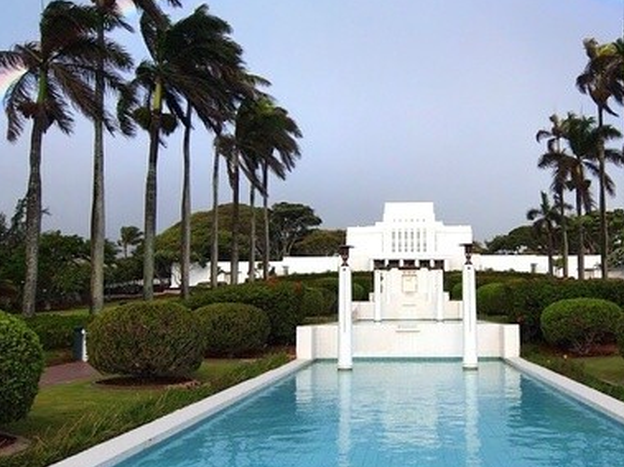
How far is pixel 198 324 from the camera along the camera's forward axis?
618 inches

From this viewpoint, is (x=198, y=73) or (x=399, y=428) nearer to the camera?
(x=399, y=428)

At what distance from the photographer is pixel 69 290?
5064cm

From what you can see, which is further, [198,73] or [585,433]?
[198,73]

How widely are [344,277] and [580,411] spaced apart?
8.89 meters

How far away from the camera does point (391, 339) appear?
21.1 metres

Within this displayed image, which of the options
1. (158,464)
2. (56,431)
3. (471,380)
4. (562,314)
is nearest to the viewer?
(158,464)

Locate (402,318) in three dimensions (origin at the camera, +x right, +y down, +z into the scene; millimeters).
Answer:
(4331, 4050, 34770)

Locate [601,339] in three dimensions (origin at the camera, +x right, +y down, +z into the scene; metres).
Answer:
(8.88, 3.25, 21.63)

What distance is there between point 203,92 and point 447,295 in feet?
53.1

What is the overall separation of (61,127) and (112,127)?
1.55 metres

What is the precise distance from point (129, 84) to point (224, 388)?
17098 millimetres

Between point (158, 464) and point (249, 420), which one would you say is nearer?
point (158, 464)

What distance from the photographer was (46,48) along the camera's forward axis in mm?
24657

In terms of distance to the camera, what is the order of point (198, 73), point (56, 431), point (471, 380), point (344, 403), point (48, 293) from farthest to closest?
1. point (48, 293)
2. point (198, 73)
3. point (471, 380)
4. point (344, 403)
5. point (56, 431)

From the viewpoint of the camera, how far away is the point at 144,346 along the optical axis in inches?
580

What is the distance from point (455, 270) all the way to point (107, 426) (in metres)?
45.0

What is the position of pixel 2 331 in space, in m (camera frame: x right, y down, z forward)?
(-3.39, 1.10, 8.64)

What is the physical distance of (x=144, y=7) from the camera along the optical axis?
91.6 feet

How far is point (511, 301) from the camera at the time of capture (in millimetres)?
24166

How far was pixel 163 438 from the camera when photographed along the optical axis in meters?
9.62

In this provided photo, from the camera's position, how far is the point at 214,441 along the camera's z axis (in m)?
9.74

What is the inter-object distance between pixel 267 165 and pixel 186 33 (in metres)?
16.6
